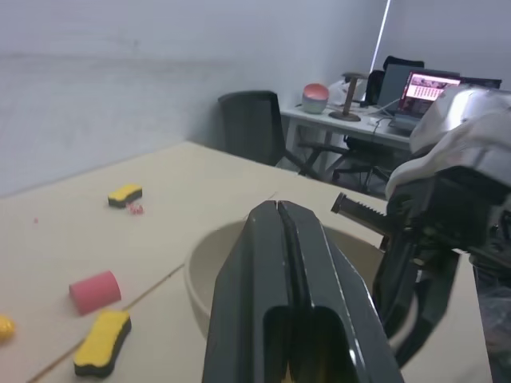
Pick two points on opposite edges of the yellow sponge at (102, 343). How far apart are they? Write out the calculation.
Actual size ≈ 3.7 cm
Endpoints: (87, 337), (119, 351)
Size in pixels = √((119 − 87)² + (351 − 337)²) = 35 px
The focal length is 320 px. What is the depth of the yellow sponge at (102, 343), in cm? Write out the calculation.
Depth = focal length × actual size / size in pixels = 320 × 3.7 / 35 = 33.8 cm
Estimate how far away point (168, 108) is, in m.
0.88
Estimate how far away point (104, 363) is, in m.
0.30
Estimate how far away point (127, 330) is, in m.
0.35
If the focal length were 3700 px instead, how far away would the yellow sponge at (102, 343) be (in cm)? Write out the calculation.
Depth = focal length × actual size / size in pixels = 3700 × 3.7 / 35 = 391.1 cm
